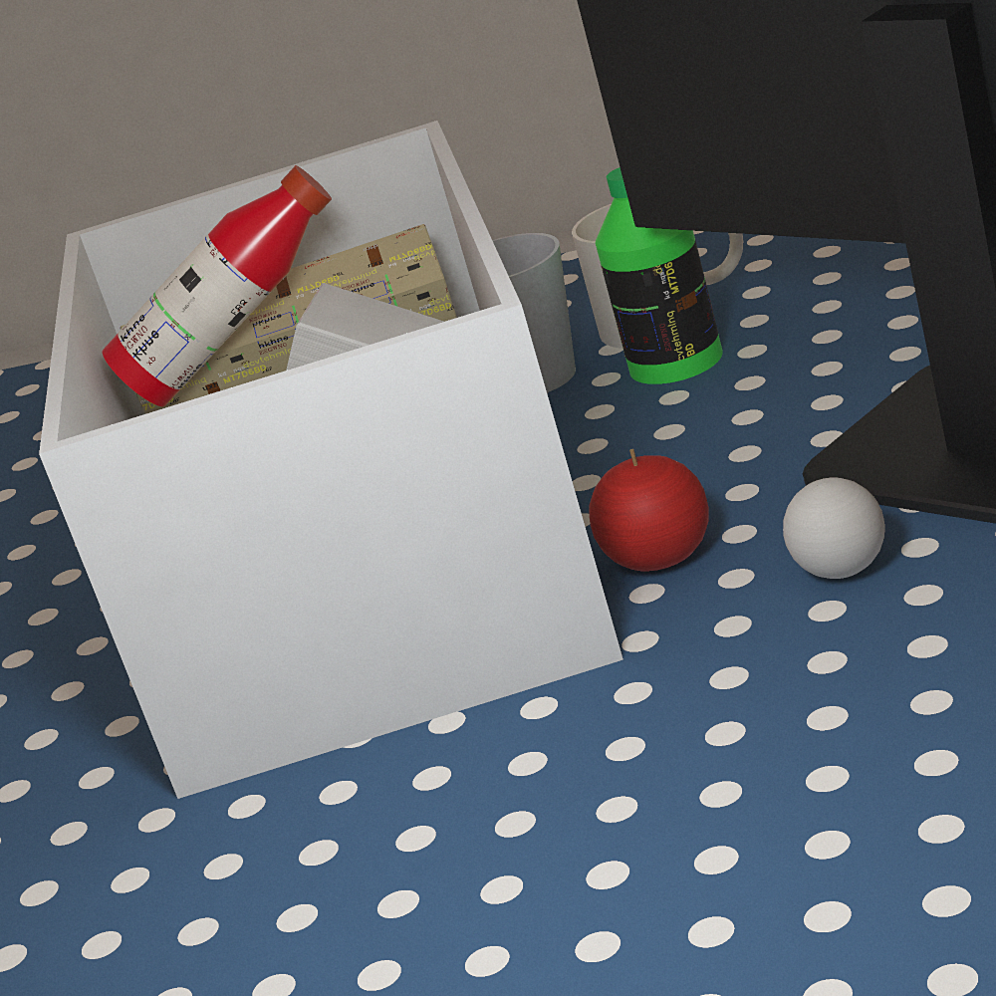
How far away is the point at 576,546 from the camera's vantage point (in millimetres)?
1204

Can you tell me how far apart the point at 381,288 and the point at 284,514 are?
27.4 centimetres

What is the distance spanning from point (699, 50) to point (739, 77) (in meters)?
0.031

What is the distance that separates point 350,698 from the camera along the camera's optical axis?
1222 millimetres

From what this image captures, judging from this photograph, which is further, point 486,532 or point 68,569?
point 68,569

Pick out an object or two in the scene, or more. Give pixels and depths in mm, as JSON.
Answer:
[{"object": "bottle", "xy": [214, 290], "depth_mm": 1332}]

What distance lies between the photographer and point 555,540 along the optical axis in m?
1.200

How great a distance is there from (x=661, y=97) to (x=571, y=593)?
35.0 cm

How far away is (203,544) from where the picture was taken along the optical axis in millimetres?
1172

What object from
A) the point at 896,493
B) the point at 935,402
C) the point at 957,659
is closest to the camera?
the point at 957,659

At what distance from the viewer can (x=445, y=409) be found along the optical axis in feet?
3.807

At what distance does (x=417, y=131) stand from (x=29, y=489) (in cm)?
44.5

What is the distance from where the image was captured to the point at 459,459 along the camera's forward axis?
1.173 m

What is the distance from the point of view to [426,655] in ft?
3.997

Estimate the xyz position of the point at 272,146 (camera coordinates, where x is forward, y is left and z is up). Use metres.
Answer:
(4.376, 0.446, 0.694)

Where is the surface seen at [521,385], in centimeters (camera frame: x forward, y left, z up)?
(116.1, -1.2, 5.9)

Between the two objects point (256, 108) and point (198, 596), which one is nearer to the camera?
point (198, 596)

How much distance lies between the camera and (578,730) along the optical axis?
1184 millimetres
